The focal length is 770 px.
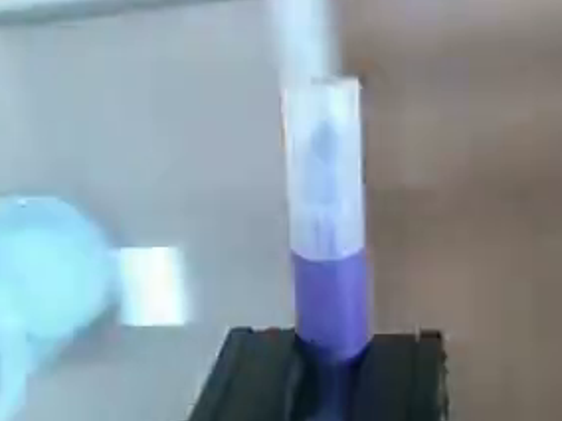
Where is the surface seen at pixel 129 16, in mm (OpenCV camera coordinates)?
(-76, -98, 390)

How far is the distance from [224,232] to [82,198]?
0.08 metres

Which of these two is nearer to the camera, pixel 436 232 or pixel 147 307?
pixel 436 232

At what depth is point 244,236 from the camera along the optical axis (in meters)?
0.41

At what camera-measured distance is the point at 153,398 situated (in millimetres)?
456

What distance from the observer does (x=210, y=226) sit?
0.41 meters

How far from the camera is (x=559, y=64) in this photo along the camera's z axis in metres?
0.35

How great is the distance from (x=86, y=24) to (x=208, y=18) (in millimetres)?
65

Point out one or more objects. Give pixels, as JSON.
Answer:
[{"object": "clear plastic box", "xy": [40, 0]}, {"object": "purple marker", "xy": [325, 240]}]

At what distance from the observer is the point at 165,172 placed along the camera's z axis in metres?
0.41

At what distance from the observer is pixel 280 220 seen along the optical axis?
0.41 m

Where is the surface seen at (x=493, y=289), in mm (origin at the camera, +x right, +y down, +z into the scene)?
(110, 41, 391)

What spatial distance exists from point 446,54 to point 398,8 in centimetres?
3.2

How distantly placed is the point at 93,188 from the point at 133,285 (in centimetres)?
5.7

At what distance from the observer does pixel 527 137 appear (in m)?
0.36

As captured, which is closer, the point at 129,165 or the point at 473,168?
the point at 473,168

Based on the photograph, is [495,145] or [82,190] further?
[82,190]

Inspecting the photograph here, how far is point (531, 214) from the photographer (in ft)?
1.23
